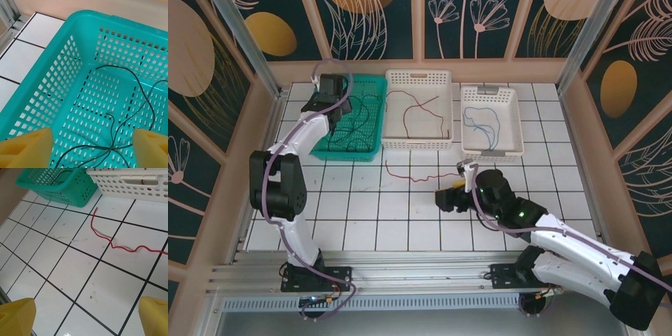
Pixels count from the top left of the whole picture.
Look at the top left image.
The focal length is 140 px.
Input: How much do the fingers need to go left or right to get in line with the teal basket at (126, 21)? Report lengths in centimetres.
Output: right 5.5
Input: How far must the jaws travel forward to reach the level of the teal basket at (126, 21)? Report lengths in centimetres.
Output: 17.1
